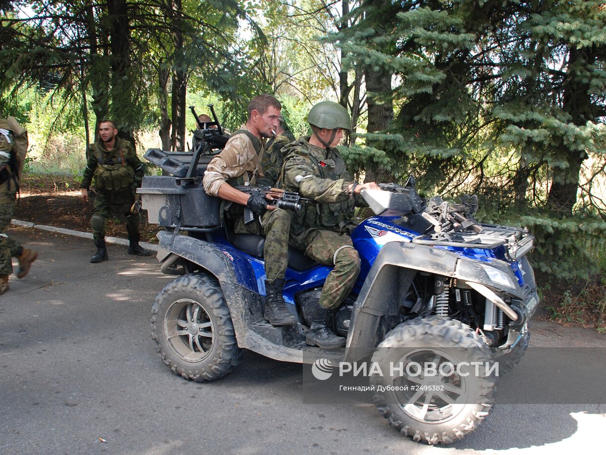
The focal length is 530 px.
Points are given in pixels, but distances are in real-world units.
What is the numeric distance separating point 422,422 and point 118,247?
6.45 meters

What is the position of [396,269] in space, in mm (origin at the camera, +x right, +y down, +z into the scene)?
(599, 271, 3412)

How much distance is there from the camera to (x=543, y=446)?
3.25 meters

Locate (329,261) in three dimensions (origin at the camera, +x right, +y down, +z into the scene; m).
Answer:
(0.19, 0.25, 3.80)

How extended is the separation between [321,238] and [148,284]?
136 inches

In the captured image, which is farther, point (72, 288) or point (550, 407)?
point (72, 288)

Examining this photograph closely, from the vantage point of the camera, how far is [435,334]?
3121 millimetres

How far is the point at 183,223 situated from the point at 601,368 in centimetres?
367

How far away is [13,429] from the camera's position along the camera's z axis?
10.9ft

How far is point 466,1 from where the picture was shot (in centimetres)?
532

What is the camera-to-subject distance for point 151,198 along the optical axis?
13.9 feet

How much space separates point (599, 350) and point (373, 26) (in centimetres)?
409

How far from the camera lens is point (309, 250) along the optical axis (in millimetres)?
3895

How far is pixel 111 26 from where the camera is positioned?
8889 millimetres

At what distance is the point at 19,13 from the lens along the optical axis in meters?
9.48

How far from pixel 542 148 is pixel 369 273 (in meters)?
2.97

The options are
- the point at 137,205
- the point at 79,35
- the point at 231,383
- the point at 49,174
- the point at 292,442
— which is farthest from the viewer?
the point at 49,174

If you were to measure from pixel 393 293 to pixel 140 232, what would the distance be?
6.69 m

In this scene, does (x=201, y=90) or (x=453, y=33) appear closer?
(x=453, y=33)

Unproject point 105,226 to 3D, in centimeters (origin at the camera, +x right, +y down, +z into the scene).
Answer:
(-286, -2, 767)

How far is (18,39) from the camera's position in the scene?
890 cm

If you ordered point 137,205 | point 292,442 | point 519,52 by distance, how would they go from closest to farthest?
point 292,442 → point 519,52 → point 137,205

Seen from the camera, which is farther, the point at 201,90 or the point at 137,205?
the point at 201,90
